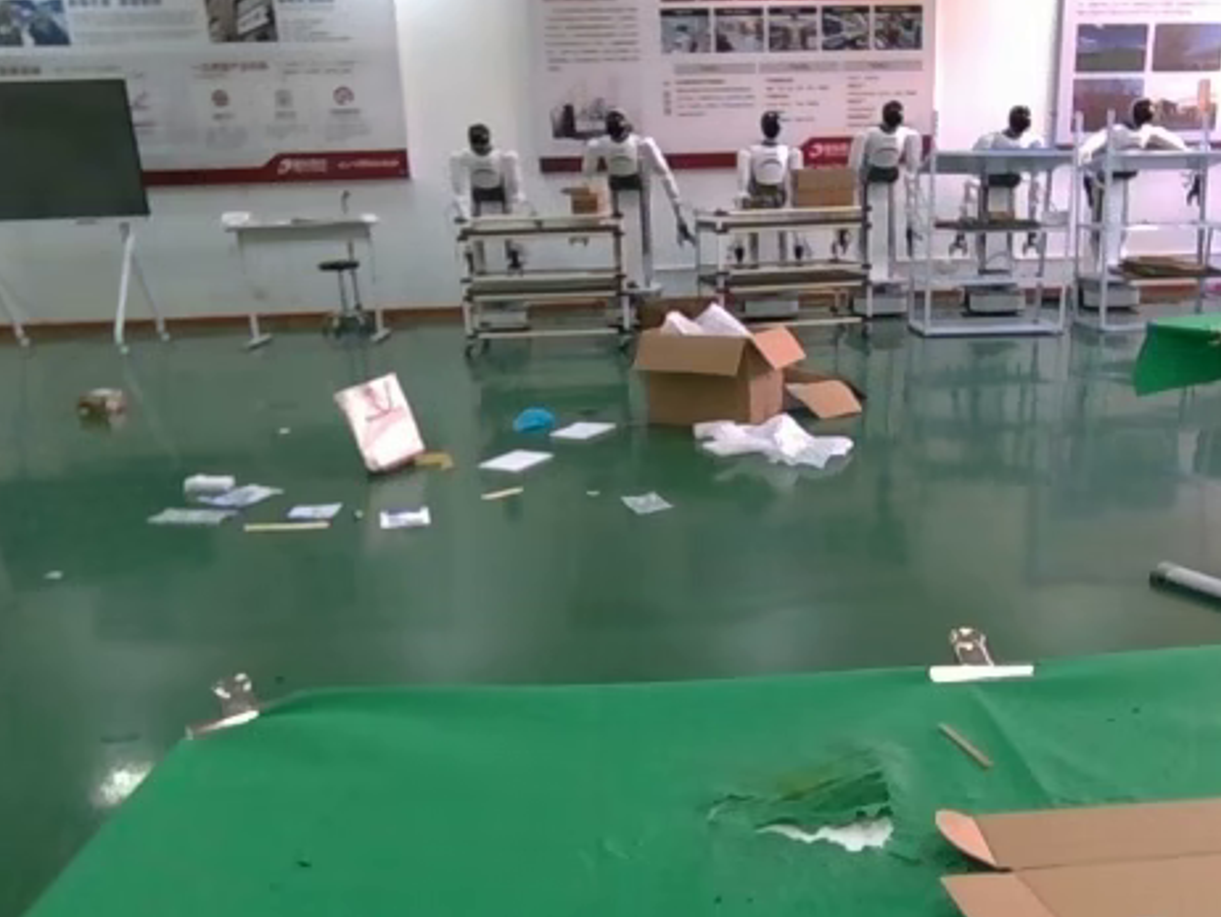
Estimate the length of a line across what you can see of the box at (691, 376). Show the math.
True span ≈ 62.0 cm
Edge pixels: (643, 376), (780, 376)
Span in the image = 780 − 643 = 137 px
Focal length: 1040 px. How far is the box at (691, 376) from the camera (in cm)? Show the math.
Depth = focal length × true span / span in the image = 1040 × 62.0 / 137 = 470.7 cm
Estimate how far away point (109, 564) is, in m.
3.01
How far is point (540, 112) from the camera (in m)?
7.10
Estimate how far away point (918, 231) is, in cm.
730.3
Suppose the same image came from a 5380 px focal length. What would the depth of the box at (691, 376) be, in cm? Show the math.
Depth = focal length × true span / span in the image = 5380 × 62.0 / 137 = 2434.7 cm
